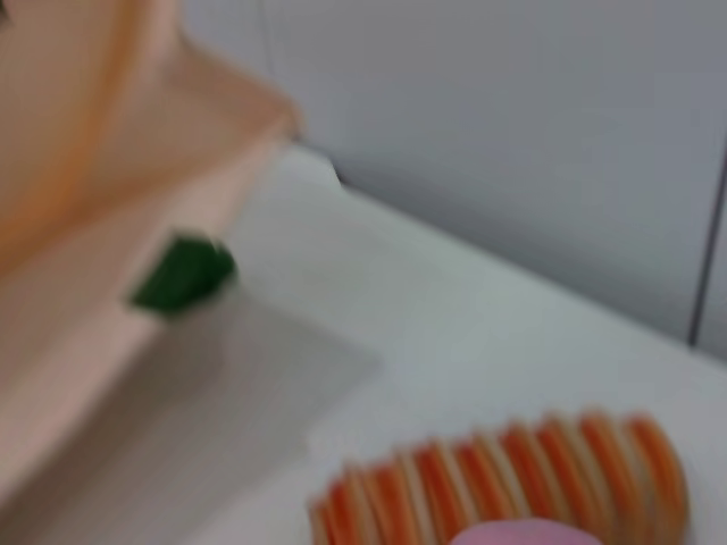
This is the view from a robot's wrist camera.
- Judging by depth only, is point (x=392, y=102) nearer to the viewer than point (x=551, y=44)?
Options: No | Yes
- No
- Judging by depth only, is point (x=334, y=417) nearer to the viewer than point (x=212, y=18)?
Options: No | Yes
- Yes
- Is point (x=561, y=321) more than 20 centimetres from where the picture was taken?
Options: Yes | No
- Yes
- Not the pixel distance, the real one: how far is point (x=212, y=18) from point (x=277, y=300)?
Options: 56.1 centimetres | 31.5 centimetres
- 31.5 centimetres
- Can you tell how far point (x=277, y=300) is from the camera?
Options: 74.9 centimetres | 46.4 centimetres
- 46.4 centimetres
